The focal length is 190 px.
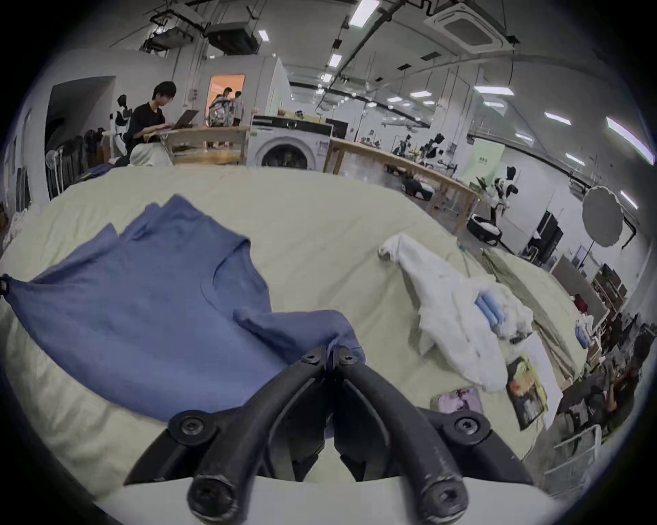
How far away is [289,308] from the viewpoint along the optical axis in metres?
0.26

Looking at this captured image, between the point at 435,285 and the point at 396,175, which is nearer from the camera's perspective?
the point at 435,285

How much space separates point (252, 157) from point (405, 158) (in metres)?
5.99

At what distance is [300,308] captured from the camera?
0.26 metres

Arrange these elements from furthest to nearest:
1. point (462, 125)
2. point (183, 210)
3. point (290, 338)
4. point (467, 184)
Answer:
1. point (462, 125)
2. point (467, 184)
3. point (183, 210)
4. point (290, 338)

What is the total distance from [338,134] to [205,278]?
26.934ft

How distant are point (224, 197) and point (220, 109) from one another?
1386 millimetres

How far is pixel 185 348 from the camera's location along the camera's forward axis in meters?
0.17

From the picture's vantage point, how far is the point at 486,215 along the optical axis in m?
3.12

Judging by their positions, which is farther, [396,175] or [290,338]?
[396,175]

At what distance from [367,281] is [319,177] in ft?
2.05

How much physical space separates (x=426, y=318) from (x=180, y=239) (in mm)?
435

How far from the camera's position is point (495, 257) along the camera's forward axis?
1.08m

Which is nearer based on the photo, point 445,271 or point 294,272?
point 294,272

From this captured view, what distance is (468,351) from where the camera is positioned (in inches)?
8.75

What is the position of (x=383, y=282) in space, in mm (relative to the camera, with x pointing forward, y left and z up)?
(336, -98, -35)

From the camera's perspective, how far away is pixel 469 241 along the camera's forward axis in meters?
2.70

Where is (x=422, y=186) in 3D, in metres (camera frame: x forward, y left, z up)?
(3.634, -1.991, 1.629)

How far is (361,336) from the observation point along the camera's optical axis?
24.2 centimetres

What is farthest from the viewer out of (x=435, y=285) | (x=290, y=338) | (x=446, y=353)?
(x=435, y=285)

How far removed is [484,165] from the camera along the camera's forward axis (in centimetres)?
327.1

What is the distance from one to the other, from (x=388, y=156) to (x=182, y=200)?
4.867ft

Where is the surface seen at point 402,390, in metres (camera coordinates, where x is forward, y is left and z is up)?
(0.190, -0.089, -0.154)
